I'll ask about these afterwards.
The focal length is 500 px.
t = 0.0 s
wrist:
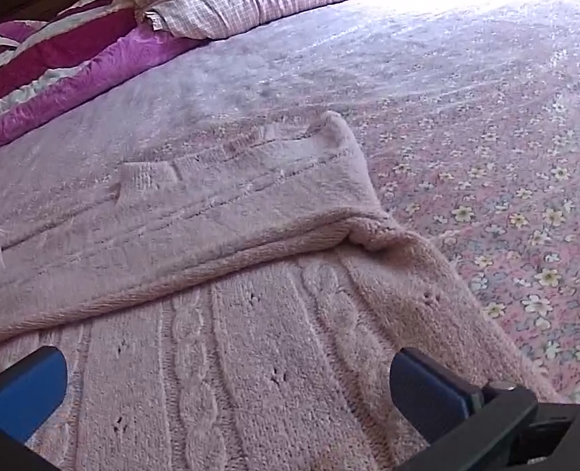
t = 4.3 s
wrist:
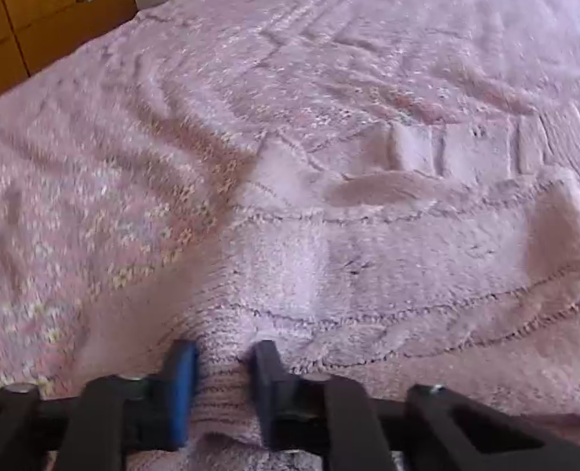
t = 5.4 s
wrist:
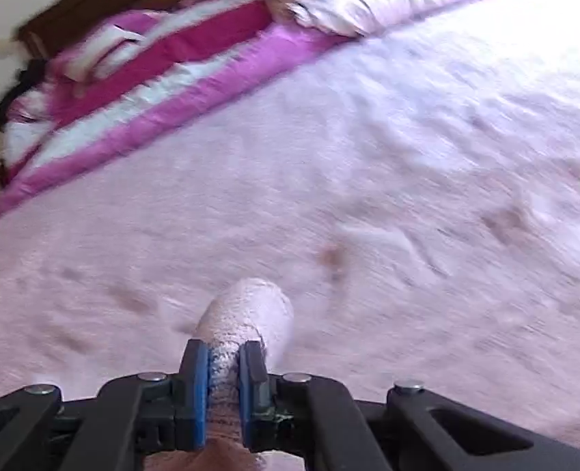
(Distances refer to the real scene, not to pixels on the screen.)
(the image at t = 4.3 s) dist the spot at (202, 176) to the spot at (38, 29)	209 cm
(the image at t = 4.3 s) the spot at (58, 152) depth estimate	40 cm
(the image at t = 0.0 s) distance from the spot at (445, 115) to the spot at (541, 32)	26 cm
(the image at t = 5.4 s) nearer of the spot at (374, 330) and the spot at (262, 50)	the spot at (374, 330)
